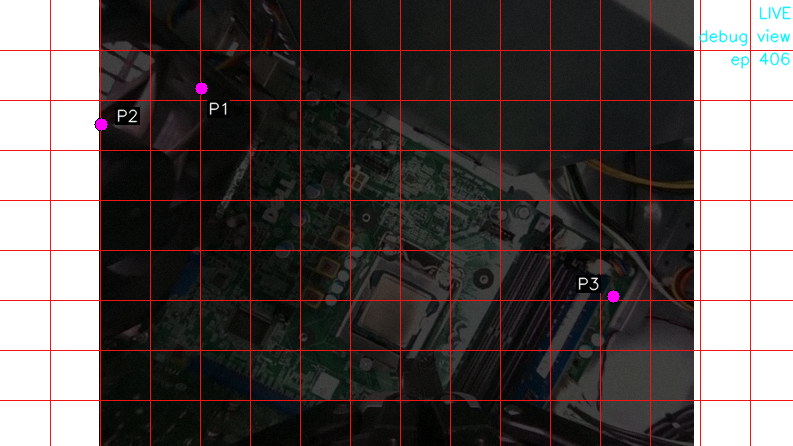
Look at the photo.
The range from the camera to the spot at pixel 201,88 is 4.7 in.
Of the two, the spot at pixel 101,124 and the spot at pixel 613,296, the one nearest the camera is the spot at pixel 101,124.
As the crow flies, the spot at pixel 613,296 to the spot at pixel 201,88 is 9.2 in.
